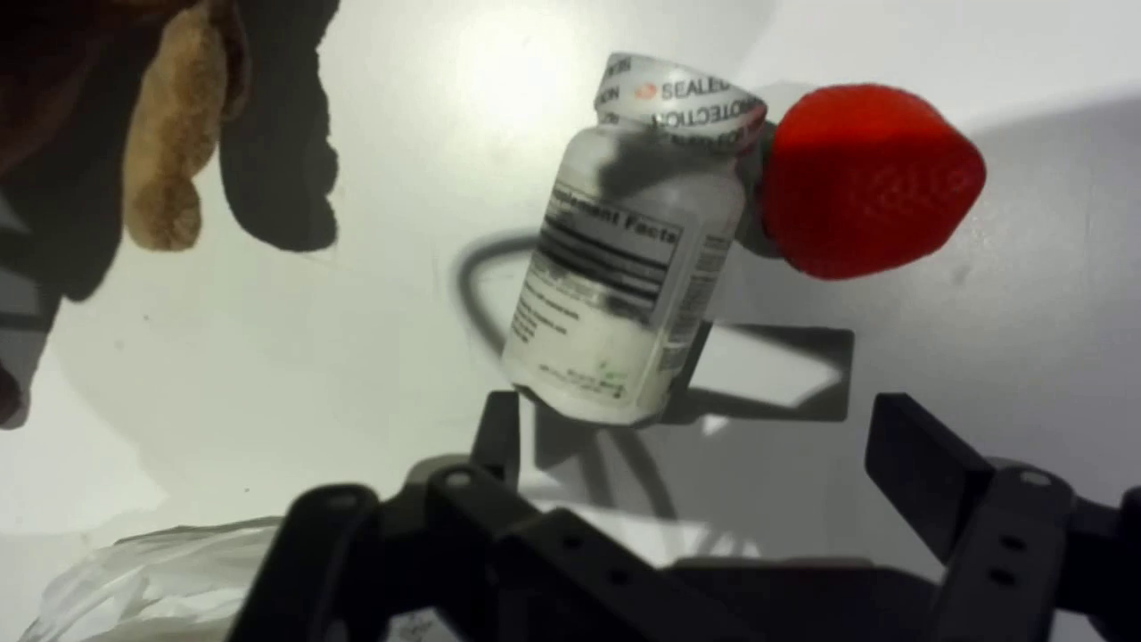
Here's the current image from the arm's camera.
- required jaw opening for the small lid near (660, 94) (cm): 1.5
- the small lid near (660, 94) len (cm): 3.9
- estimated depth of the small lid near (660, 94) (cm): 14.1
